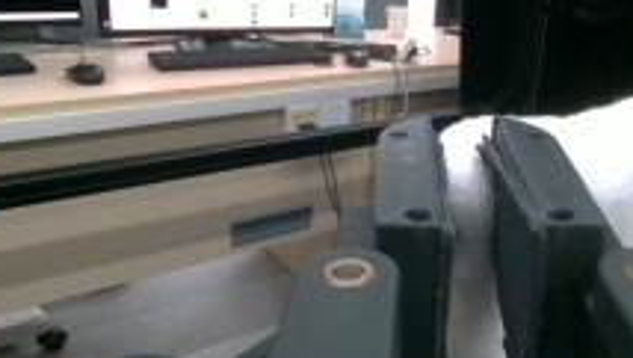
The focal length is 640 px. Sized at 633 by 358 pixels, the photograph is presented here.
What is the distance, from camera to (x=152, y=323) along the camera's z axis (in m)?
1.850

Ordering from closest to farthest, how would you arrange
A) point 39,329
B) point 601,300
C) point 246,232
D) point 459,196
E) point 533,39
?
point 601,300 → point 459,196 → point 533,39 → point 246,232 → point 39,329

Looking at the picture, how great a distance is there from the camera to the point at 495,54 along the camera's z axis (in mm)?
1352

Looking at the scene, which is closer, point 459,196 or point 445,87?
point 459,196

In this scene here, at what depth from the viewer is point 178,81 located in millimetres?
1402

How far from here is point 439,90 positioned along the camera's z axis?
1653 mm

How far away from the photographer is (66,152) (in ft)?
4.071

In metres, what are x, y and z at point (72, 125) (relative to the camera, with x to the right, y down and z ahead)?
(-0.436, -0.099, 1.221)

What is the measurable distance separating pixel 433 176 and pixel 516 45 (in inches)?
53.51

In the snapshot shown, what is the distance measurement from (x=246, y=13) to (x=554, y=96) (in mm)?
818

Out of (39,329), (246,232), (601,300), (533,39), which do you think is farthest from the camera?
(39,329)

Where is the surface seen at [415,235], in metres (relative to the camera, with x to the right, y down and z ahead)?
(0.013, 0.007, 0.080)

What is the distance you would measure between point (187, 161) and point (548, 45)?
799 millimetres

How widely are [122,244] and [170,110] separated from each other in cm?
31.0

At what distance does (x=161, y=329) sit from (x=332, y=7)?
0.996 metres

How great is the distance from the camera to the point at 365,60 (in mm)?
1644

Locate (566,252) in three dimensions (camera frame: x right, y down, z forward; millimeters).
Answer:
(30, 9, 74)

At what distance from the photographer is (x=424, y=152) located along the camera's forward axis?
0.096 m

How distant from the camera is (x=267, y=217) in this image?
1.566m

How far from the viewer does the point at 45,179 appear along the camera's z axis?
936 mm

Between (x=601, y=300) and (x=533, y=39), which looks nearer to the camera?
(x=601, y=300)

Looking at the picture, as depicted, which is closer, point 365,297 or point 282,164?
point 365,297

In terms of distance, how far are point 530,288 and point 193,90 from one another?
4.338 feet
